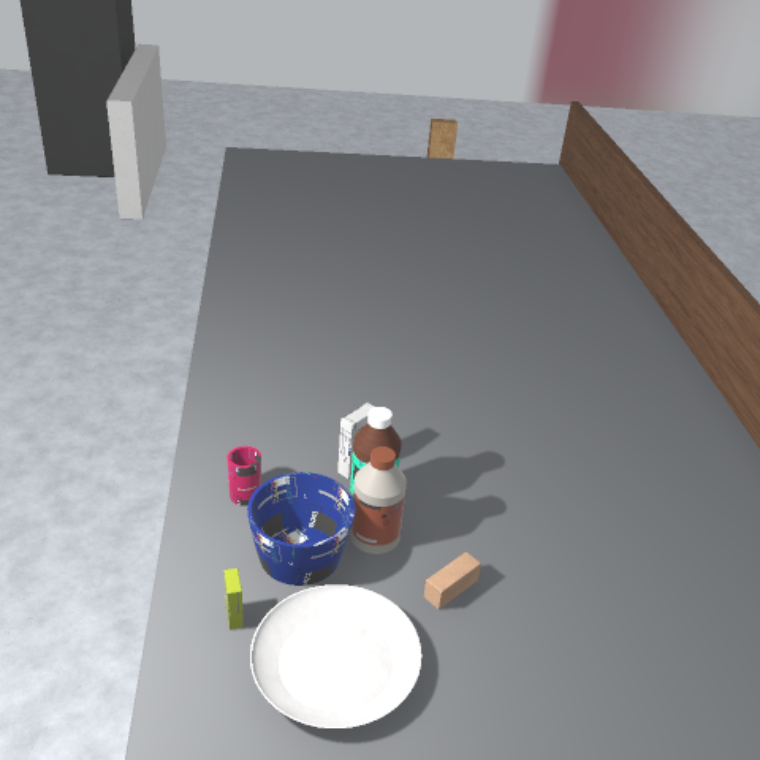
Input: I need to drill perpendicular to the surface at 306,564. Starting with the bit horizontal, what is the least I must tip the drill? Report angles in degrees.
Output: around 10°
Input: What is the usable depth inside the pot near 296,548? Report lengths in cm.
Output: around 7.9 cm
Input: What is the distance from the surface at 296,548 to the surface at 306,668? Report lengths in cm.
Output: around 13.1 cm
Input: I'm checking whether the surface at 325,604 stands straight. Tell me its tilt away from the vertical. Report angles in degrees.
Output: around 61°
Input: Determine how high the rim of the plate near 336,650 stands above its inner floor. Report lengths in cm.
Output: around 1.9 cm
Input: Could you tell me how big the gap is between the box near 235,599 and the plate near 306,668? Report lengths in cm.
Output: around 2.2 cm
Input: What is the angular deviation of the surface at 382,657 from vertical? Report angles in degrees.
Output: around 90°
